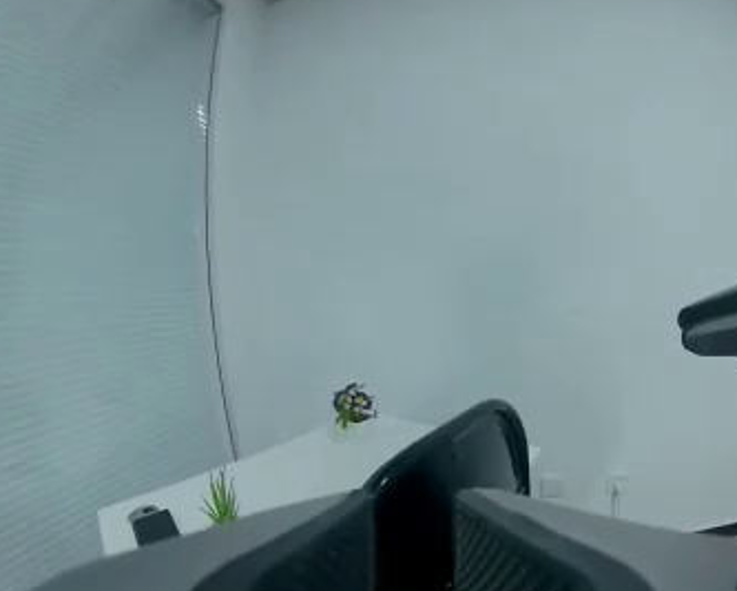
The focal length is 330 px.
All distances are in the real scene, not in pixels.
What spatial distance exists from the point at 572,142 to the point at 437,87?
54.2 centimetres

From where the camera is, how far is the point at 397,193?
1.217 m

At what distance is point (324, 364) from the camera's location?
1.310 meters

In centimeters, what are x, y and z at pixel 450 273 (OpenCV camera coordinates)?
(28.6, -8.1, 115.0)

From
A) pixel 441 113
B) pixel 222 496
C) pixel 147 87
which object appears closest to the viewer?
pixel 222 496

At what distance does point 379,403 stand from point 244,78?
149.4 centimetres

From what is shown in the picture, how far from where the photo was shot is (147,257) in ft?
2.993

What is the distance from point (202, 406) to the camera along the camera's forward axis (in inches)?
41.00

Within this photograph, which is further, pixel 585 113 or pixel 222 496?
pixel 585 113

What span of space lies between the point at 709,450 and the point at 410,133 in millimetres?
1690

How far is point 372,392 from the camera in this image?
1.243 metres

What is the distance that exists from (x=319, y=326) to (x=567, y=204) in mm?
1021

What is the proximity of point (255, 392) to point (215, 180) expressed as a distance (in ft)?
2.678

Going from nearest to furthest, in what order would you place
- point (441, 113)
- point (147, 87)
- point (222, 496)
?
point (222, 496) < point (147, 87) < point (441, 113)

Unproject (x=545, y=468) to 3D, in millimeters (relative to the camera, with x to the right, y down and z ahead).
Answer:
(646, 635, 1020)

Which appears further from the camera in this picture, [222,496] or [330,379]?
[330,379]

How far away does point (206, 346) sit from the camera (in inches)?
43.38

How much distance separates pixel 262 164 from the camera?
55.54 inches

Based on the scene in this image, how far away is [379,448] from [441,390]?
0.450 meters

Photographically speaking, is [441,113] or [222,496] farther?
[441,113]

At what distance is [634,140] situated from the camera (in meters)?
0.932

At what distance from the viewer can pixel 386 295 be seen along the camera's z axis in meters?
1.227

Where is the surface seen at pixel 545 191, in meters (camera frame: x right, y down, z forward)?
(0.601, -0.374, 1.042)
